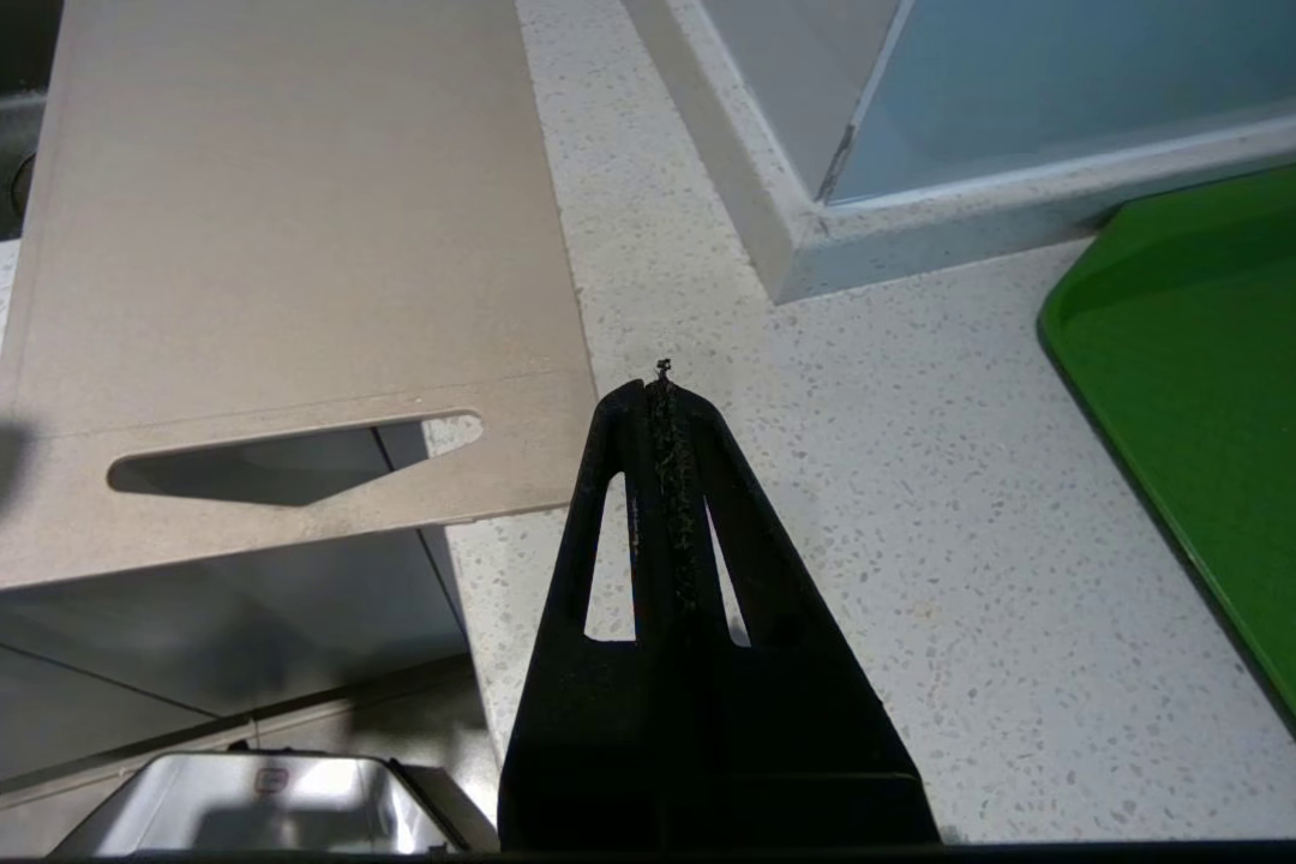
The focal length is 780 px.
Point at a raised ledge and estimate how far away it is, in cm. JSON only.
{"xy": [760, 204], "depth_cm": 34.7}
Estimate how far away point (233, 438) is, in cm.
31.1
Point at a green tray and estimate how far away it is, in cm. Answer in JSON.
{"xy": [1213, 396], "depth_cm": 34.6}
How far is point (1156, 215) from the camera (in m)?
0.361
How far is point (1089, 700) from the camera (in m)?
0.285
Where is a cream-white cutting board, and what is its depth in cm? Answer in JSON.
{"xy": [292, 240], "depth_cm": 35.4}
